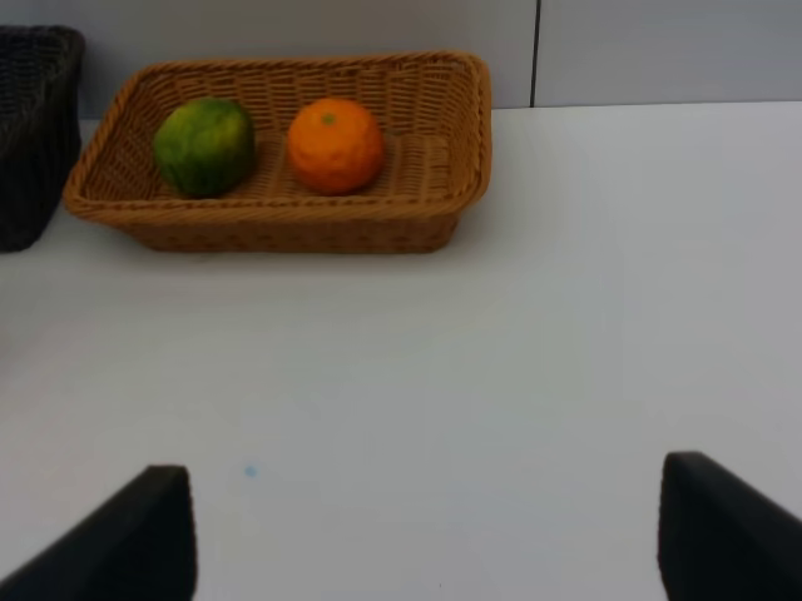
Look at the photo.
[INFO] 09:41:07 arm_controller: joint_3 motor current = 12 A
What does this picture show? A brown woven basket holding a round green item and a round orange item sits on a white table, with part of a black object at the left and dark gripper fingers in the lower corners.
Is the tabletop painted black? No, it's white.
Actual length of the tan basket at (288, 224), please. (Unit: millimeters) 293 millimetres
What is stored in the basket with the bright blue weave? The basket is brown, not blue; it holds two round, fruit-like items.
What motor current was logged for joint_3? 12 A
